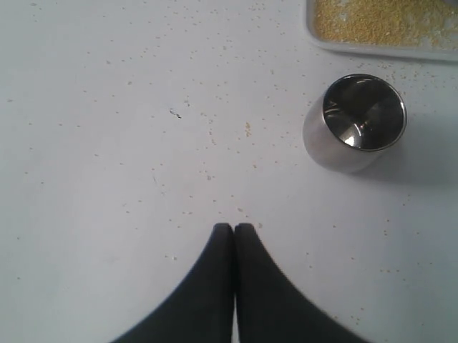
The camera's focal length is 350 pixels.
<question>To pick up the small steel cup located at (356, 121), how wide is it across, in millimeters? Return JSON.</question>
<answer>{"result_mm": 87}</answer>
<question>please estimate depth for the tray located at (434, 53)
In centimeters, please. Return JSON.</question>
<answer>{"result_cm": 37.0}</answer>
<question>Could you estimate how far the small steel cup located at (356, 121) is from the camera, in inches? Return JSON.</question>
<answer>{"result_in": 13.2}</answer>
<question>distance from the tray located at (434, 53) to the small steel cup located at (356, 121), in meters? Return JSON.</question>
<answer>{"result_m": 0.123}</answer>
